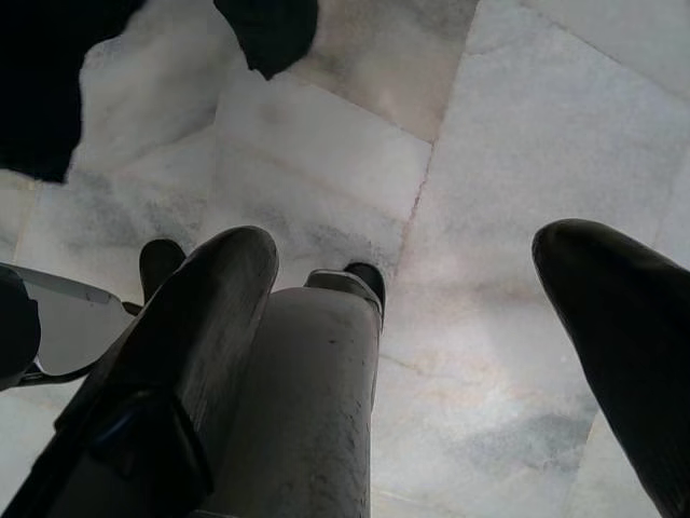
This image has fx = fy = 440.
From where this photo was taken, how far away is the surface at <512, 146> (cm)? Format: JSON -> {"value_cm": 55.2}
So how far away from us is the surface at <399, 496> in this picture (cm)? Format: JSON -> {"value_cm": 60.2}
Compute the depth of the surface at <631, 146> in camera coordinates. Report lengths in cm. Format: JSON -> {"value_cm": 54.8}
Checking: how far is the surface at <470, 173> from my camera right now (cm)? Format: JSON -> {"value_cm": 55.6}
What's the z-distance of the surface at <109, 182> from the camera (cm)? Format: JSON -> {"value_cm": 57.0}
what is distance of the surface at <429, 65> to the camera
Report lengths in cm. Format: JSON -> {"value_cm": 54.7}
